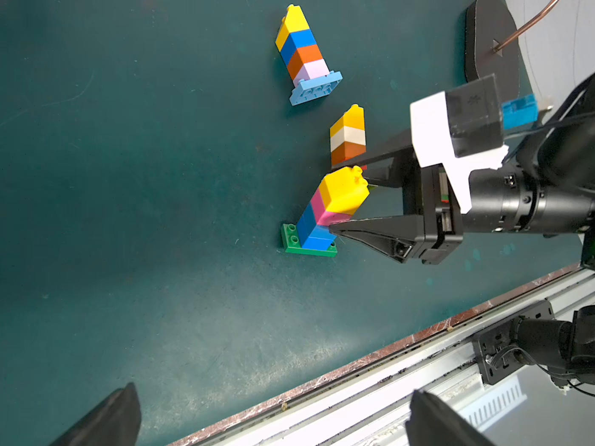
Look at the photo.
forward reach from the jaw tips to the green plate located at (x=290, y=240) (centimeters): 22.0
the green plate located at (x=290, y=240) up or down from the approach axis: down
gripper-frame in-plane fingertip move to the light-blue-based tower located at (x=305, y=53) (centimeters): right 3.6, then up 12.7
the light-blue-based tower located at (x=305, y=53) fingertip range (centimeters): 35.4
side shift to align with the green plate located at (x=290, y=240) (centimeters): right 1.6
